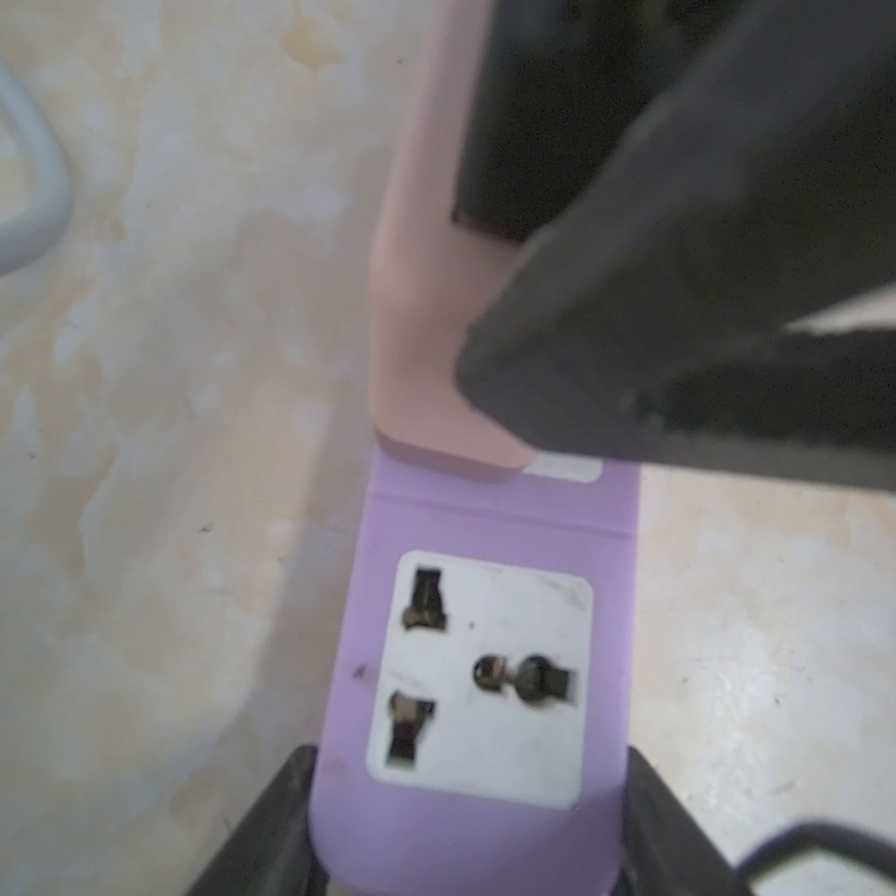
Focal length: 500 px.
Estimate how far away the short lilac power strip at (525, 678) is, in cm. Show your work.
Physical size: about 4.4 cm
Edges: (335, 671), (630, 683)
Apparent size = sqrt((630 - 335)^2 + (683 - 671)^2) = 295 px
Distance = focal length * physical size / apparent size = 500 * 4.4 / 295 = 7.5 cm
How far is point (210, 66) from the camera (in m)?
0.138
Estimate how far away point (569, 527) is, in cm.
8.0
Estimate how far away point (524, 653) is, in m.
0.075
